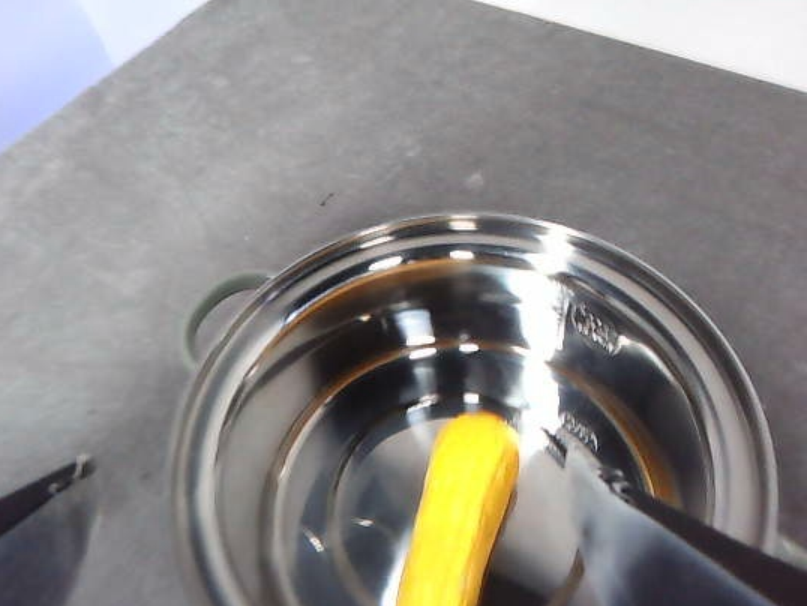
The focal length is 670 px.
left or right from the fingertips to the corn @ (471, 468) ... right
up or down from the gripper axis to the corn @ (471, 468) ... down
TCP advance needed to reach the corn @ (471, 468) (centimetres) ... 15
